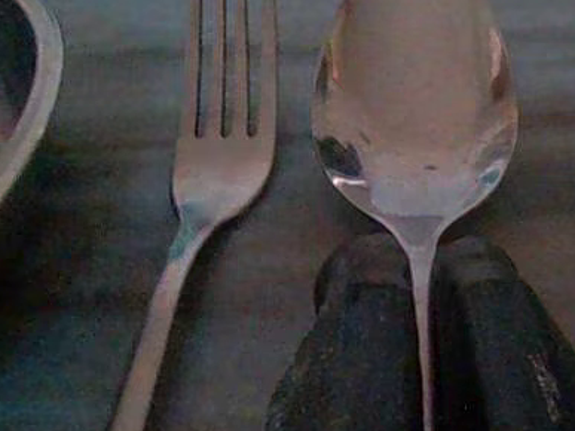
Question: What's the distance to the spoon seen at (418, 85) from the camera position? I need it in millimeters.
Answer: around 119 mm

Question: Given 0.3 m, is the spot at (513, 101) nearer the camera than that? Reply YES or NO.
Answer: YES

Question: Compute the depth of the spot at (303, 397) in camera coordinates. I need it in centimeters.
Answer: around 6.6 cm

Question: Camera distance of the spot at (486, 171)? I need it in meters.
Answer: around 0.111 m

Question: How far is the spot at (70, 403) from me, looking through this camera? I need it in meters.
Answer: around 0.097 m

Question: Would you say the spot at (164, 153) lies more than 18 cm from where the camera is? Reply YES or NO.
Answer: NO

